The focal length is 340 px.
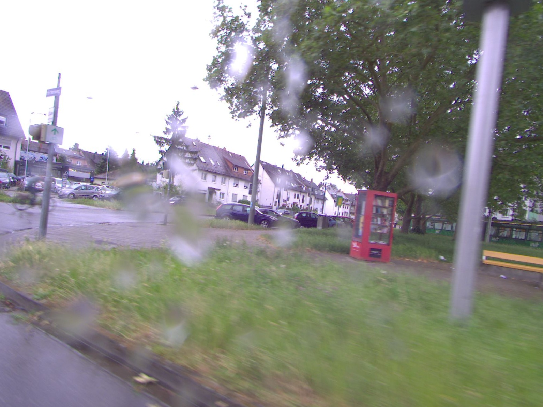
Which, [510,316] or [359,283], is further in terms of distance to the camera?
[359,283]

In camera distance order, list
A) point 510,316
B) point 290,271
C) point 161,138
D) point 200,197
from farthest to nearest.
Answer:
point 200,197 → point 161,138 → point 290,271 → point 510,316

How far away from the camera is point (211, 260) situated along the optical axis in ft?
22.9

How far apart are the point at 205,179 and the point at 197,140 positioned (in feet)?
29.7

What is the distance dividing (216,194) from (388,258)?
53802 millimetres

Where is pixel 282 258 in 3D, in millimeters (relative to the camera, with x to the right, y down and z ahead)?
(226, 1194, 7525)

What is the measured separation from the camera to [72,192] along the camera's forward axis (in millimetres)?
31250

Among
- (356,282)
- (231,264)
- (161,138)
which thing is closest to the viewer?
(356,282)

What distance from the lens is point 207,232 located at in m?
15.8

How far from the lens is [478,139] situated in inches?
161

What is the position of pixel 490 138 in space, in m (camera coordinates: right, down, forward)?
(2.58, -0.74, 4.07)

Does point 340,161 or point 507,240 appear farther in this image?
point 507,240

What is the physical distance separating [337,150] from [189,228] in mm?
13123

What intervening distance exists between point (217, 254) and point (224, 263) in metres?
0.35

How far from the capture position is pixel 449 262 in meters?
13.1

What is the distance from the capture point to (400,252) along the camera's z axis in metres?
13.0

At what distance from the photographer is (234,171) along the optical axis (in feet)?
222

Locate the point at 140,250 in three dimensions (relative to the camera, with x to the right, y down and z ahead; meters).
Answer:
(-3.06, 1.05, 7.72)

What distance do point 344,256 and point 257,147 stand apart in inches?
453

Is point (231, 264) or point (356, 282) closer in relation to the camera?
point (356, 282)

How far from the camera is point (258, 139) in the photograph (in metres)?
21.2

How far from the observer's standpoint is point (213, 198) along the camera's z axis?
61946 millimetres

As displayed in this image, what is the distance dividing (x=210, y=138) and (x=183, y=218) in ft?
155
